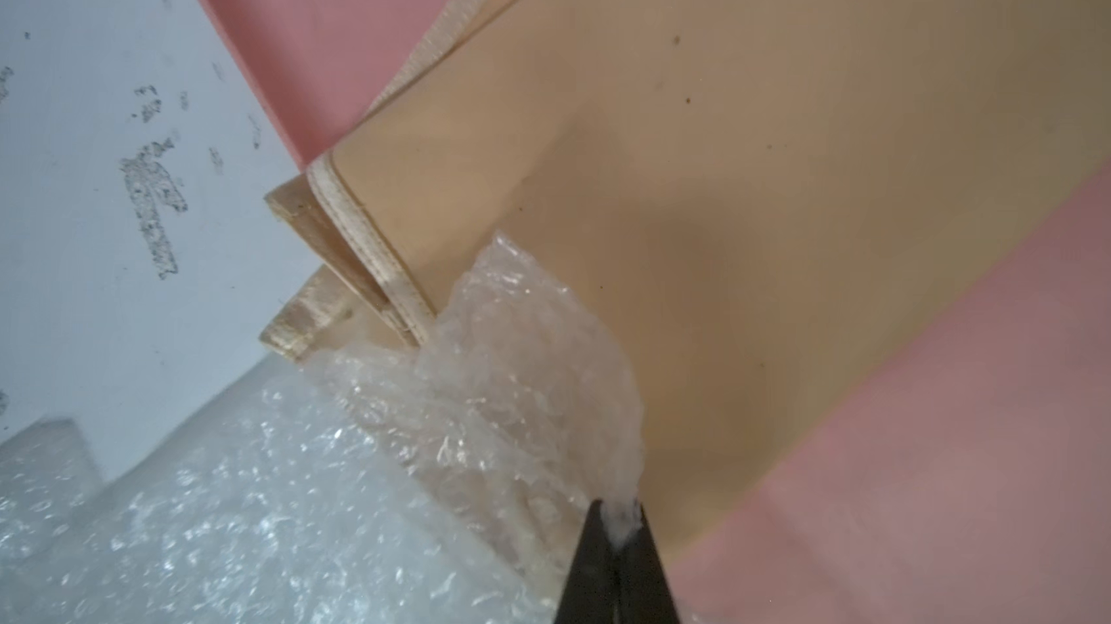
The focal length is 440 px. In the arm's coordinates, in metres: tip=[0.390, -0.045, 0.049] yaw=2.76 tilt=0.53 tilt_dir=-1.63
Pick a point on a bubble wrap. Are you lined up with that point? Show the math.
Bubble wrap: pixel (349, 523)
Where the gripper would land: (632, 480)
Gap right in the image ≈ -0.091 m
Gap up in the image ≈ -0.023 m
Image right, in the arm's axes = (cos(yaw), sin(yaw)) = (cos(2.76), sin(2.76)) = (-0.928, 0.372)
Image up, in the arm's axes = (-sin(yaw), cos(yaw)) = (-0.372, -0.928)
Move = gap right × image right + gap up × image up = -0.091 × (-0.928, 0.372) + (-0.023) × (-0.372, -0.928) = (0.093, -0.013) m
New position = tip + move = (0.390, -0.045) + (0.093, -0.013) = (0.483, -0.058) m
Distance to move = √(0.093² + (-0.013)²) = 0.094 m
Lined up (within 0.02 m)? 0.094 ≥ 0.02, so no
